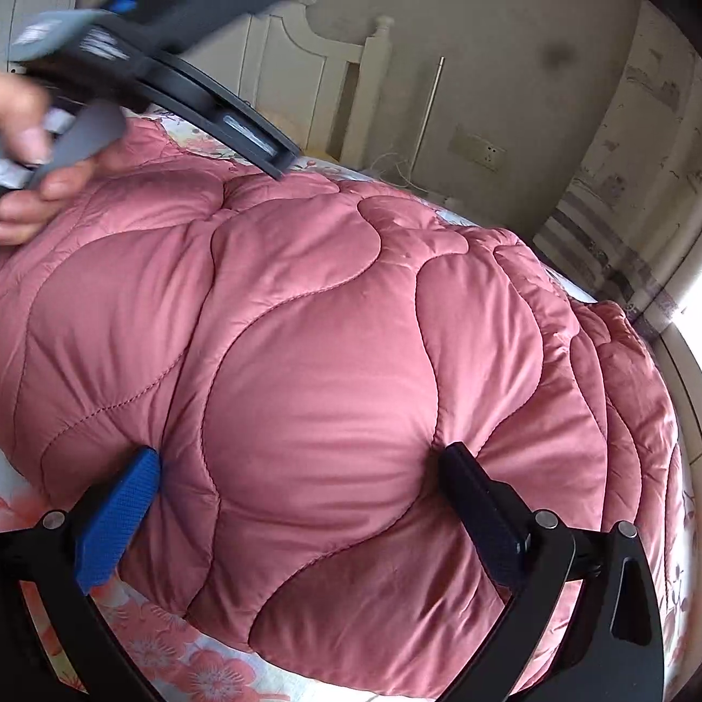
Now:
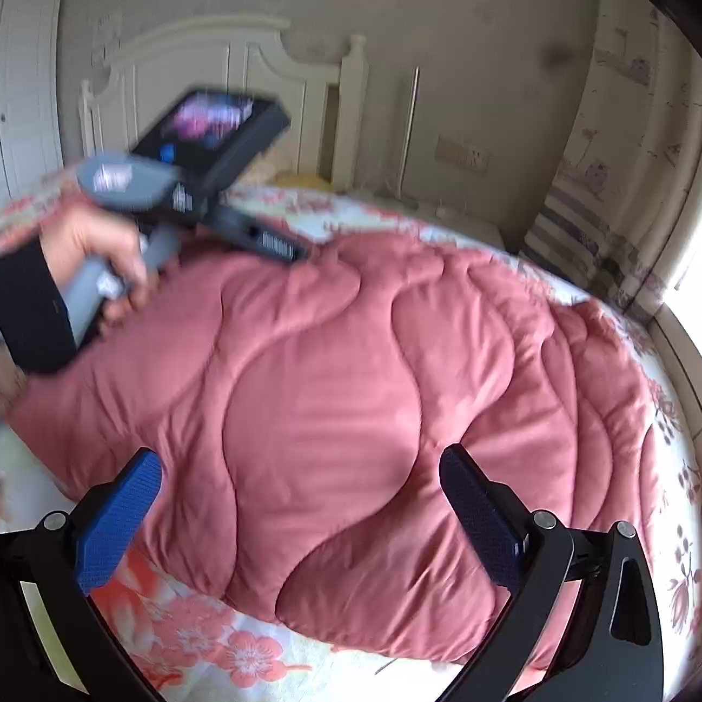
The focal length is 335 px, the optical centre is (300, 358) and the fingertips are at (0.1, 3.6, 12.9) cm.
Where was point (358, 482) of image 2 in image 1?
[364, 494]
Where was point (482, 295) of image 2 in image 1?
[511, 280]
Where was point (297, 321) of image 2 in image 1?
[303, 285]
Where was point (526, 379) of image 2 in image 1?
[555, 382]
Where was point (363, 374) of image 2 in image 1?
[380, 358]
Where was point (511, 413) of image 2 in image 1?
[538, 420]
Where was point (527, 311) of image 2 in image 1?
[557, 304]
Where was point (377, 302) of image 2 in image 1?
[401, 272]
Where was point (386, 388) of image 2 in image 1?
[406, 378]
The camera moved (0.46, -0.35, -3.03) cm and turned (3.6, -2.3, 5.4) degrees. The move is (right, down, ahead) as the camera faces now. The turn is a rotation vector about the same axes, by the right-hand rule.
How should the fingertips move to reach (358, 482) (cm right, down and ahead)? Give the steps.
Same point in image 1: (364, 494)
Lens distortion: small
Without the rotation = (364, 494) rotated by (-3.6, 2.3, -5.4) degrees = (394, 513)
Parallax in x = 394 − 358 = 36 px
Pixels from centre = 394 − 300 = 94 px
Depth = (focal length × move right − pixels from centre × move ahead) ÷ parallax = (335 × 0.46 − 94 × (-3.03)) ÷ 36 = (154.1 − (-284.82)) ÷ 36 = 438.92 ÷ 36 = 12.2 cm
Right of the camera ≈ 2.2 cm
Down from the camera ≈ 4.8 cm
Offset = (right, down, depth) − fingertips = (2.2, 4.8, 12.2) − (0.1, 3.6, 12.9) = (2.1, 1.2, -0.7) cm
Would the fingertips close on that exact spot? maybe
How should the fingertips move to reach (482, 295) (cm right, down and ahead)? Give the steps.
Same point in image 1: (511, 280)
Lens distortion: too large to triangulate
Depth ≈ 18.0 cm
Right of the camera ≈ 11.1 cm
Down from the camera ≈ -3.8 cm
Offset = (right, down, depth) − fingertips = (11.1, -3.8, 18.0) − (0.1, 3.6, 12.9) = (11.0, -7.4, 5.1) cm
Would the fingertips close on that exact spot? no
